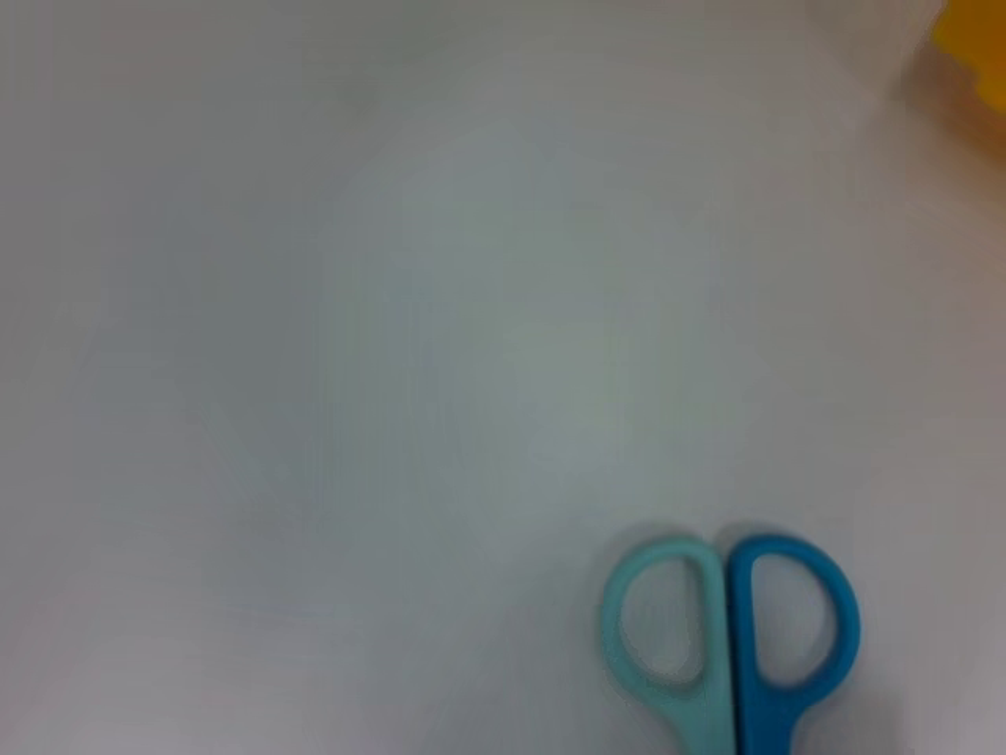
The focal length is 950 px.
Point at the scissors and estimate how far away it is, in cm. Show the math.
Position in the image: (731, 711)
Endpoints: (602, 644), (859, 644)
Apparent size = 859 - 602 = 257 px
Physical size ~ 5.2 cm
Distance = focal length * physical size / apparent size = 950 * 5.2 / 257 = 19.2 cm
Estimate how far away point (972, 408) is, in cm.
20.8
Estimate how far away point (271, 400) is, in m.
0.21
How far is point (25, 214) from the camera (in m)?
0.22
